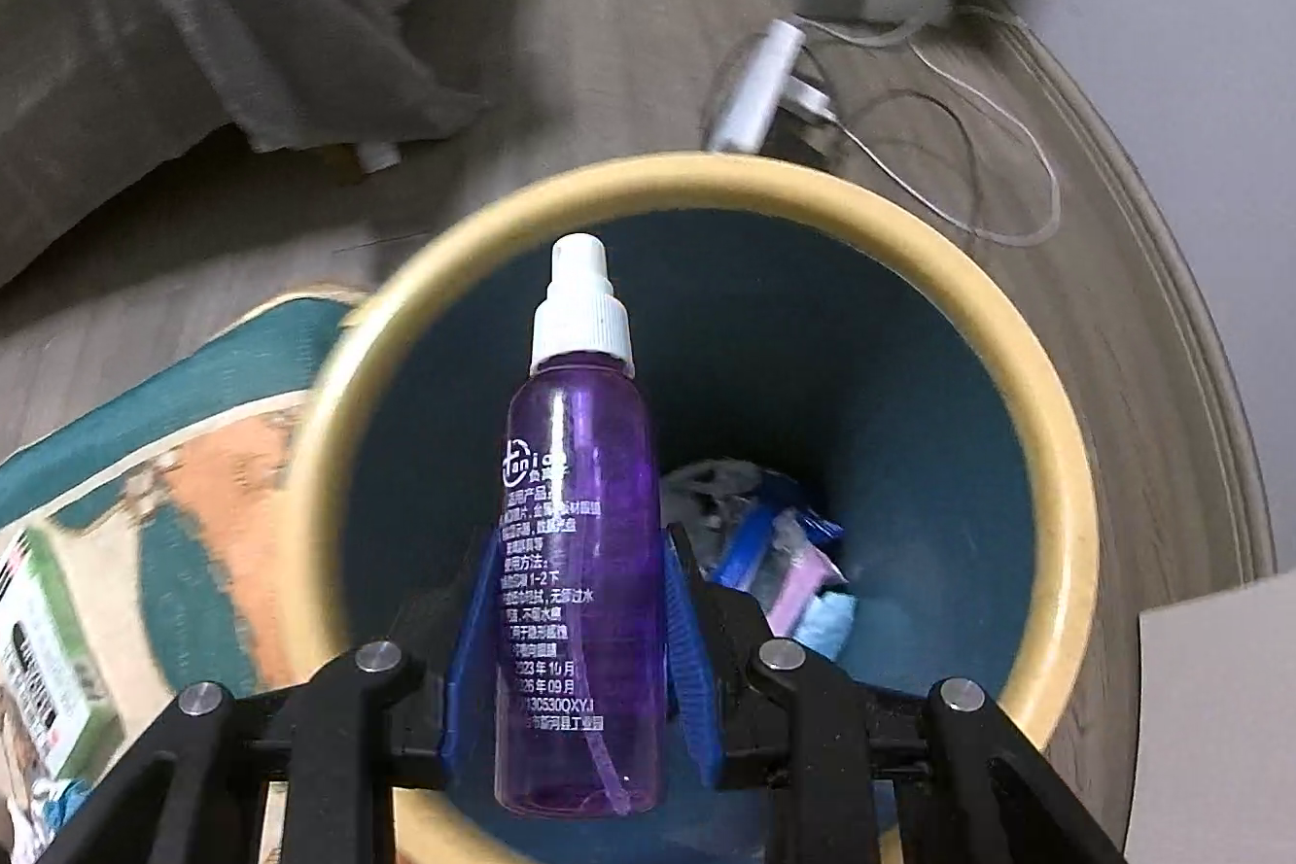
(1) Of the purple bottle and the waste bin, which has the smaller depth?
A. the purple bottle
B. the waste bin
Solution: A. the purple bottle
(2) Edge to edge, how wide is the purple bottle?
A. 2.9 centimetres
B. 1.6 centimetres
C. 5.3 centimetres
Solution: A. 2.9 centimetres
